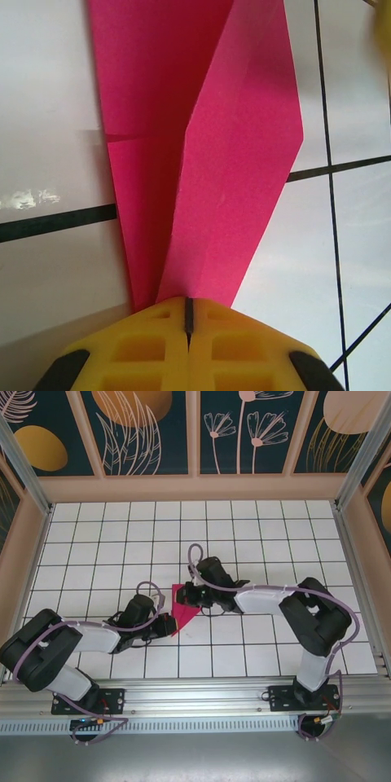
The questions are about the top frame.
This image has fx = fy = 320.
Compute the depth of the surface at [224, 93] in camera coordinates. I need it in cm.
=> Approx. 10.4 centimeters
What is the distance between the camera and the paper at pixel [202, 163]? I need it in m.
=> Approx. 0.096 meters
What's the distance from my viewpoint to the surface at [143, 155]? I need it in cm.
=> Approx. 8.6 centimeters
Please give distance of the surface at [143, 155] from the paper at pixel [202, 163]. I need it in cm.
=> Approx. 1.9 centimeters
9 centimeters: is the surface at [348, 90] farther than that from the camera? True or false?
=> True
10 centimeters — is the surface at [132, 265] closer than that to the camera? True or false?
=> True
